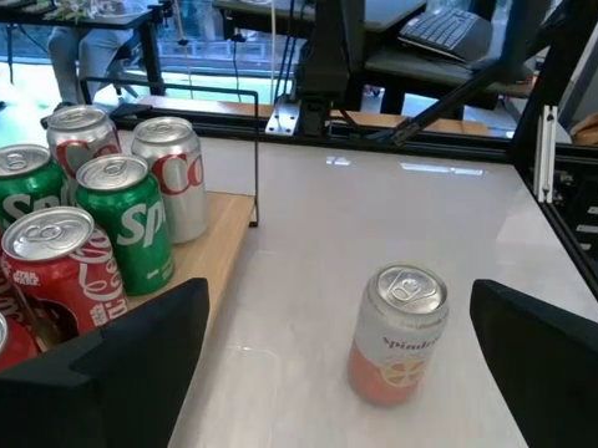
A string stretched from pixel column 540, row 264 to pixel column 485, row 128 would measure 38.0 centimeters.
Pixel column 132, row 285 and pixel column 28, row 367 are 31.3 centimeters apart.
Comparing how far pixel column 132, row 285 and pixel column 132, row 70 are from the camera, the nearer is pixel column 132, row 285.
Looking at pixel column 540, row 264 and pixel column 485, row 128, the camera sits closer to pixel column 540, row 264.
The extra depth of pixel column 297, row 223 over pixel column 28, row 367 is 48.0 centimeters.
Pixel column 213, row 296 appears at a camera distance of 37.2 centimeters.
